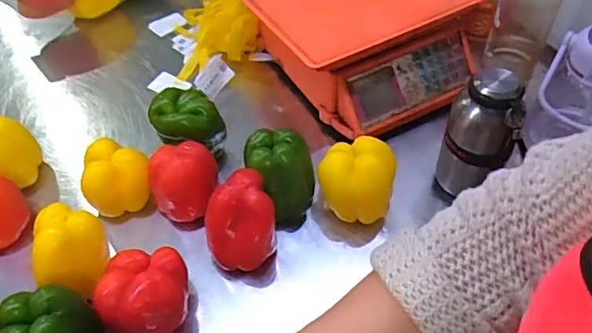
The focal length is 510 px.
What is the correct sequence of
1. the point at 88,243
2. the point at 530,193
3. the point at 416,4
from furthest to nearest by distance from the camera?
the point at 416,4
the point at 88,243
the point at 530,193

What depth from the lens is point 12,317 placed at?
45.0cm

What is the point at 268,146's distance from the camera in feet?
1.888

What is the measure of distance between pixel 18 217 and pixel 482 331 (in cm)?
54.6

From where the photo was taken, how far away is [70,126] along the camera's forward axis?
785 mm

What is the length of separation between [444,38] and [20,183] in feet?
1.986

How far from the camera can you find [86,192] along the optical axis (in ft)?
2.019

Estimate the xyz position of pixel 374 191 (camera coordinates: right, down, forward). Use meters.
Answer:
(0.090, 0.028, 0.579)

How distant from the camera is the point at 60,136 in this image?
0.777 m

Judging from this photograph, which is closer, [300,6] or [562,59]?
[562,59]

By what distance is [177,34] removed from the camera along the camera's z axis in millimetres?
910

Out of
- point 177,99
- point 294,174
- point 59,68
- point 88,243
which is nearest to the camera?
point 88,243

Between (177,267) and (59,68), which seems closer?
(177,267)

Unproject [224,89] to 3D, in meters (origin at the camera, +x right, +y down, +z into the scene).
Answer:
(-0.112, -0.122, 0.795)

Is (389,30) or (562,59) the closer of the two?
(562,59)

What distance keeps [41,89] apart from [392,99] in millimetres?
556

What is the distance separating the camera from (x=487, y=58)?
2.421 feet

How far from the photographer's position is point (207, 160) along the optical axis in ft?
1.989

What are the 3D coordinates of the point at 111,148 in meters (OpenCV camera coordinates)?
(-0.223, -0.022, 0.610)

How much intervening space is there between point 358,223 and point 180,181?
21.7cm

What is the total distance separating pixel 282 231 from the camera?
626mm

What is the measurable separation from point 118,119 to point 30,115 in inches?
5.63

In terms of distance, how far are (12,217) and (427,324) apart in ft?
1.702
